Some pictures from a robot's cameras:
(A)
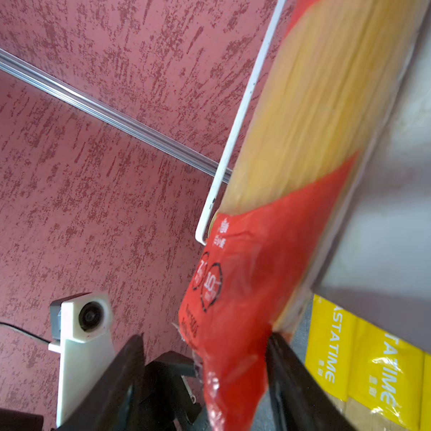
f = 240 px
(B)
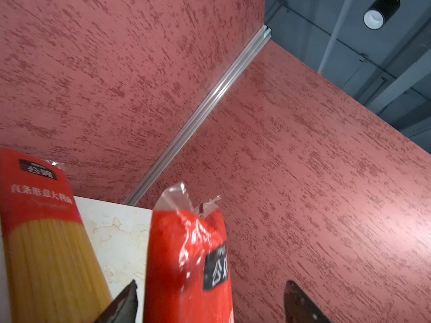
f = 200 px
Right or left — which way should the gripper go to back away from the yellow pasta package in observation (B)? Right.
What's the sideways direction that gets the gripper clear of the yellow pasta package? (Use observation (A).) Left.
